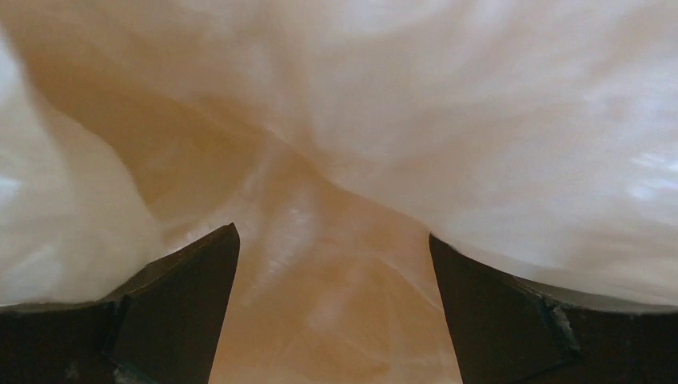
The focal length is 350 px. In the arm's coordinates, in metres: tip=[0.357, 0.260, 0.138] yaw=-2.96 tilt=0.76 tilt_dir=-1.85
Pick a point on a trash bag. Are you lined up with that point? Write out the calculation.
Trash bag: at (349, 124)
Spot straight below the gripper: (309, 213)
Error right in the image ≈ 0.019 m
Error up in the image ≈ 0.045 m
Image right, in the arm's axes = (cos(yaw), sin(yaw)) = (cos(-2.96), sin(-2.96)) = (-0.984, -0.181)
Image up, in the arm's axes = (-sin(yaw), cos(yaw)) = (0.181, -0.984)
Move = error right × image right + error up × image up = 0.019 × (-0.984, -0.181) + 0.045 × (0.181, -0.984) = (-0.011, -0.048) m
Target = tip + move = (0.357, 0.260) + (-0.011, -0.048) = (0.346, 0.212) m
Distance to move = √((-0.011)² + (-0.048)²) = 0.049 m
Lined up (within 0.02 m)? 0.049 ≥ 0.02, so no
